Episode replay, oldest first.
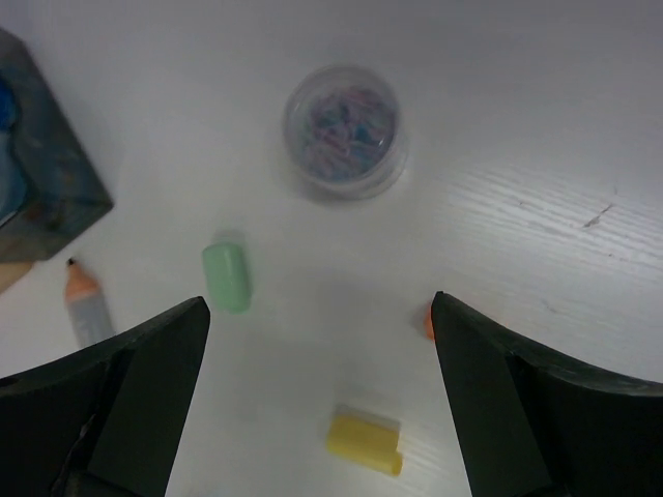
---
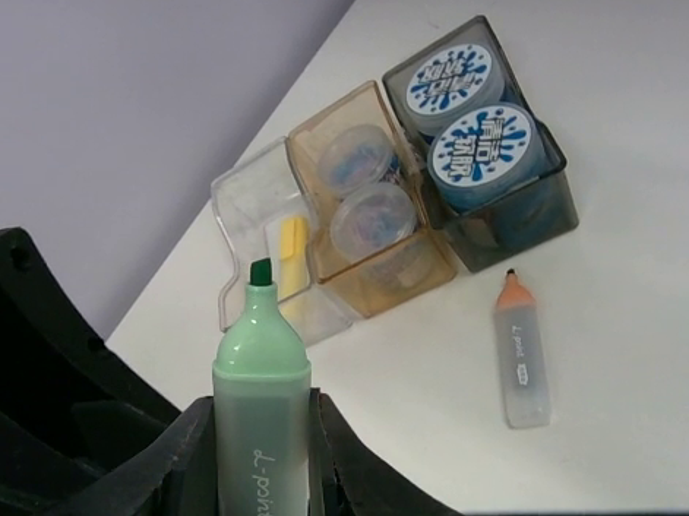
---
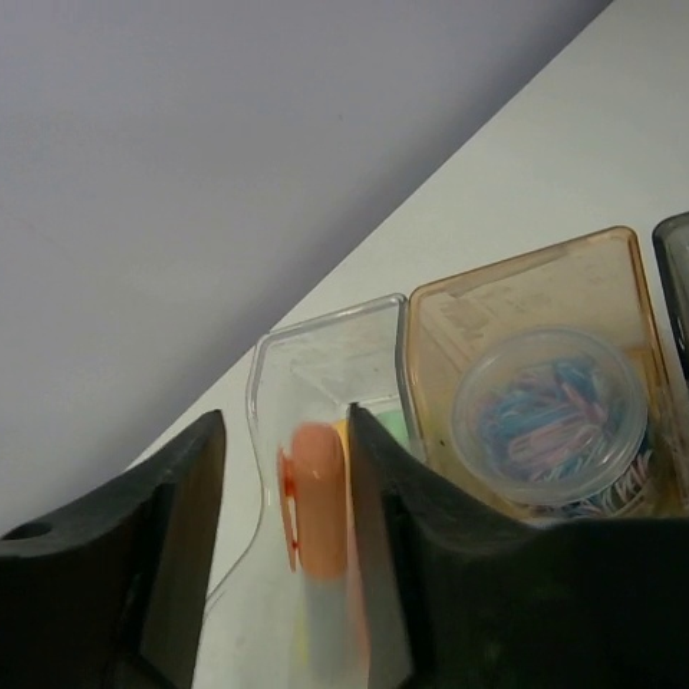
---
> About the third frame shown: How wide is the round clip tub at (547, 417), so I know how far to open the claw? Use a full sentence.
Width-wise, the round clip tub at (547, 417) comes in at 2.2 in.
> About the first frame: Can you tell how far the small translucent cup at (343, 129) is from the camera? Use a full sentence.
The small translucent cup at (343, 129) sits 7.9 in from the camera.
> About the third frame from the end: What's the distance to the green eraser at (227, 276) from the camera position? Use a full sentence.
The camera is separated from the green eraser at (227, 276) by 9.8 in.
